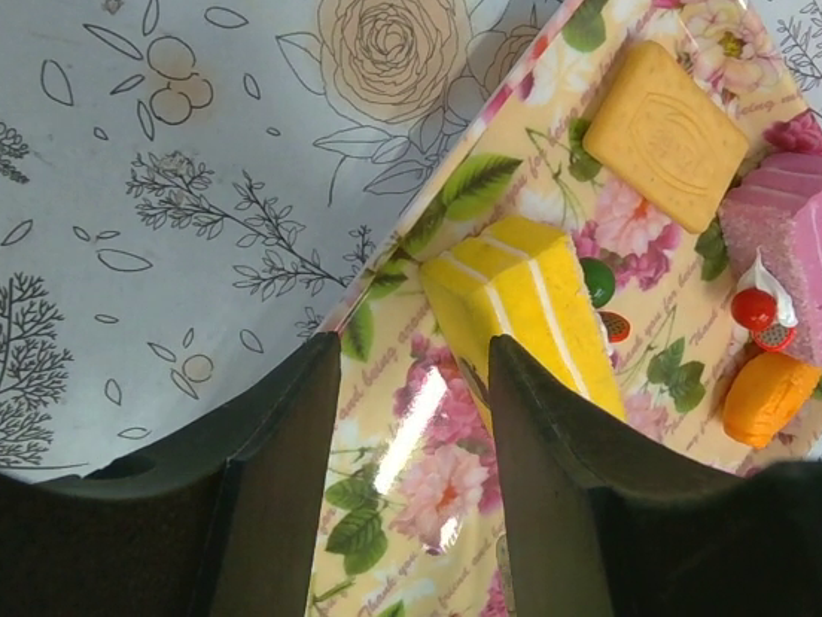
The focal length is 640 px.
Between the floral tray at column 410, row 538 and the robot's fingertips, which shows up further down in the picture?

the floral tray at column 410, row 538

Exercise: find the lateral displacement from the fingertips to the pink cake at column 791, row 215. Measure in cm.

right: 11.1

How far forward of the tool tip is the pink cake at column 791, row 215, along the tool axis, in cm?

5.2

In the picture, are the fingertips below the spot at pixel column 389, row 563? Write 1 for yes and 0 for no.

0

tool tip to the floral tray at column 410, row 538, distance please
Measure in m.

0.079

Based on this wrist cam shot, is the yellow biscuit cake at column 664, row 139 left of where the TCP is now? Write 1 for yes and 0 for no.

0

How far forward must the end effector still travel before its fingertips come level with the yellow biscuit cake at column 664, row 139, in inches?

2.5

